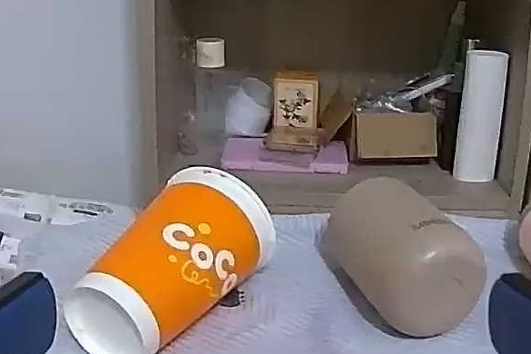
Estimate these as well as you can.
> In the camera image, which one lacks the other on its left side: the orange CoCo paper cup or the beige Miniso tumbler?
the orange CoCo paper cup
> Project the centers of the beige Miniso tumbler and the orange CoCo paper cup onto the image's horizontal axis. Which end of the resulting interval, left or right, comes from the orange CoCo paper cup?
left
